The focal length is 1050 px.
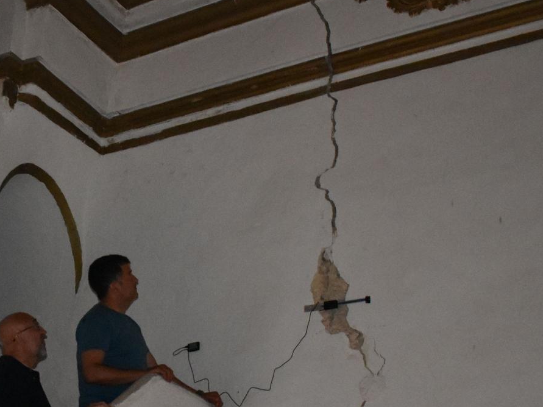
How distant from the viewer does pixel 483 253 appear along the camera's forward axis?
510 cm

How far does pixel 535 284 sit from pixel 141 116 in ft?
8.48

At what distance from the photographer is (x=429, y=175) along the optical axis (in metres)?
5.39

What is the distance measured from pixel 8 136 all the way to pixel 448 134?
7.66 ft

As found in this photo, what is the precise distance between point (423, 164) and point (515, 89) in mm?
570

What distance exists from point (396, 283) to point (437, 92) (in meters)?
1.05

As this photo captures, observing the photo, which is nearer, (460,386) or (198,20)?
(460,386)

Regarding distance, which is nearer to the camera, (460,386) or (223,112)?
(460,386)

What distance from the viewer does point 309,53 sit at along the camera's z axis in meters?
5.98

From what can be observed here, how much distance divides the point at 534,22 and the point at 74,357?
301cm

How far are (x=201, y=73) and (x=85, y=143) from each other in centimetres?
81

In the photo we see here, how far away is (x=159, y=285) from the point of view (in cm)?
580

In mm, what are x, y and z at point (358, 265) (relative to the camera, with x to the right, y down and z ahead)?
(429, 315, 5321)

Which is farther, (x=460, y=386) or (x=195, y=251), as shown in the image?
(x=195, y=251)

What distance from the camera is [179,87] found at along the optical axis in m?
6.30

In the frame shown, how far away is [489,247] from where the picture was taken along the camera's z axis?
5104 millimetres

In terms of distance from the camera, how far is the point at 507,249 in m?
5.07

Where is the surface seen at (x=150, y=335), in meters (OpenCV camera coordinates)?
(-0.66, 0.73, 5.70)

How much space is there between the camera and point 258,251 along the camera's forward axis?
5.62 metres

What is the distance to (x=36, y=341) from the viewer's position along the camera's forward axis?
4136mm

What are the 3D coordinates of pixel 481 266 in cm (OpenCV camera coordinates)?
(98, 30, 508)
